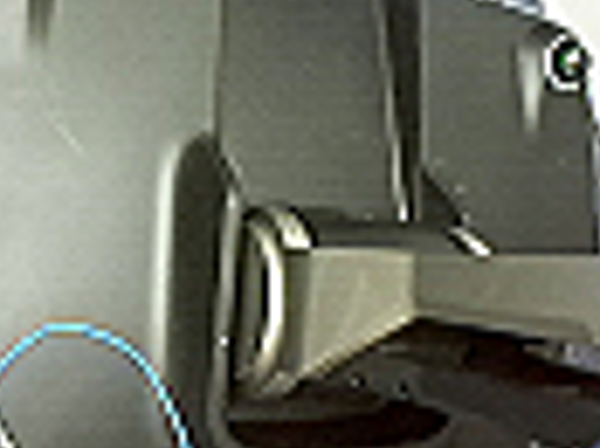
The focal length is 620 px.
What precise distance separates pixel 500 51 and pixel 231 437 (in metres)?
0.44

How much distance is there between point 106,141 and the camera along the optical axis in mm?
415

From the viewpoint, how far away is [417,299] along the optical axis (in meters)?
0.28

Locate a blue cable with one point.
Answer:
(65, 334)

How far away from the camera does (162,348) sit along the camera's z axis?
0.41m

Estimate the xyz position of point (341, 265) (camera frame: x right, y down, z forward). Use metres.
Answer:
(0.021, 0.021, 0.318)

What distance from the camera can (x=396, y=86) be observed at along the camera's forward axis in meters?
0.57

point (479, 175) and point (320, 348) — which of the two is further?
point (479, 175)

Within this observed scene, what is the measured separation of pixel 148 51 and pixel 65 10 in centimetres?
6.2

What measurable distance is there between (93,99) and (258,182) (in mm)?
147

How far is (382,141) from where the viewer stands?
0.56m

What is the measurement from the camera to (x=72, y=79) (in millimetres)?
412

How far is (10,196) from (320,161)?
9.97 inches

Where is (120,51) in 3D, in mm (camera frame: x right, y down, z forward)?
(-127, -122, 432)

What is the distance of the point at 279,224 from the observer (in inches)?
15.25

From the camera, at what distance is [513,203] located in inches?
23.95

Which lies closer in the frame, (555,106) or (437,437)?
(437,437)

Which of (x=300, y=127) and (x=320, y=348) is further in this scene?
(x=300, y=127)
